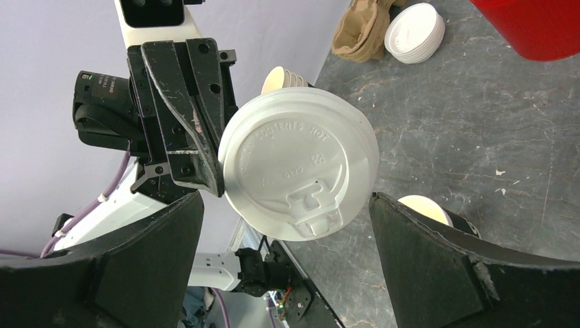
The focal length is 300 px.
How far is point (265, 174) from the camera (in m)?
0.158
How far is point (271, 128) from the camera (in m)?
0.144
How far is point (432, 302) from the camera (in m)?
0.085
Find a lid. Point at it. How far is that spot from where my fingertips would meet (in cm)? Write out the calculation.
Where the fingertips would meet: at (285, 198), depth ≈ 15.0 cm
Lid: at (299, 153), depth ≈ 15.1 cm
Forward = object depth - fingertip depth = 15.1 - 15.0 = 0.1 cm
Right of the fingertips ≈ 0.7 cm
Down from the fingertips ≈ -2.3 cm
Straight-line distance = √(forward² + right² + down²) = √(0.1² + 0.7² + (-2.3)²) = 2.4 cm
